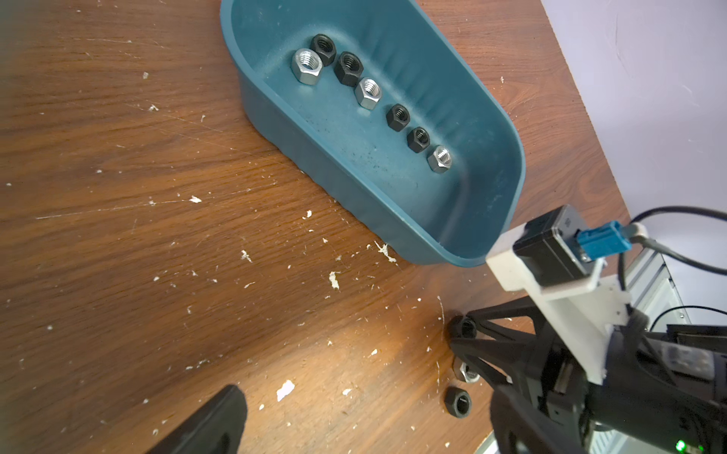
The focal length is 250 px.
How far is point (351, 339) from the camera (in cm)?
21.0
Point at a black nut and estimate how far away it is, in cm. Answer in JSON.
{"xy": [349, 67], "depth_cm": 25.3}
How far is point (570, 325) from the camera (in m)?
0.149
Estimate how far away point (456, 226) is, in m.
0.264
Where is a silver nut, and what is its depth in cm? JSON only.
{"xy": [306, 63], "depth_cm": 23.3}
